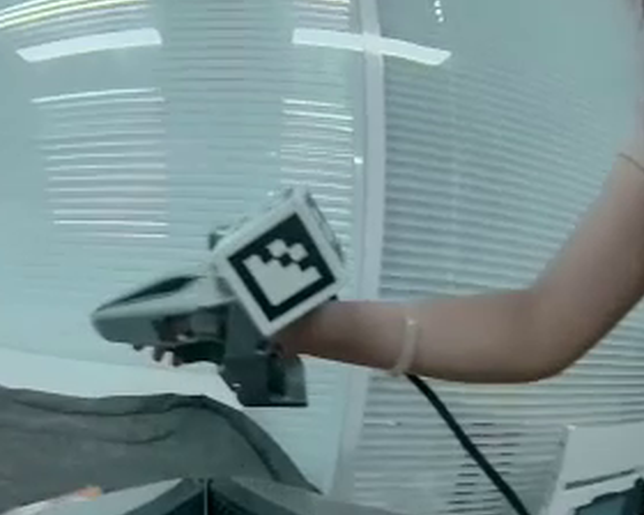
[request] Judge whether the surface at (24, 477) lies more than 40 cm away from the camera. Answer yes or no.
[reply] No
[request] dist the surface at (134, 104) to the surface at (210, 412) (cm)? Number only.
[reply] 59.3
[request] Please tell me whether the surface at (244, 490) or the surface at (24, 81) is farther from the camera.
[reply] surface at (24, 81)
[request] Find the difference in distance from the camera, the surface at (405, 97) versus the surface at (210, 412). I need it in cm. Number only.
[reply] 41.6
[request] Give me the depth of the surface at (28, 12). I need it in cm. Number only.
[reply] 52.7
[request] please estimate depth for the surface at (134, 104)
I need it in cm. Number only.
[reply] 57.6
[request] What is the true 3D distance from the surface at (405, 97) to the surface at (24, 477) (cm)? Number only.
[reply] 78.7
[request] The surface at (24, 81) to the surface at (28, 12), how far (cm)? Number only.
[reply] 19.3
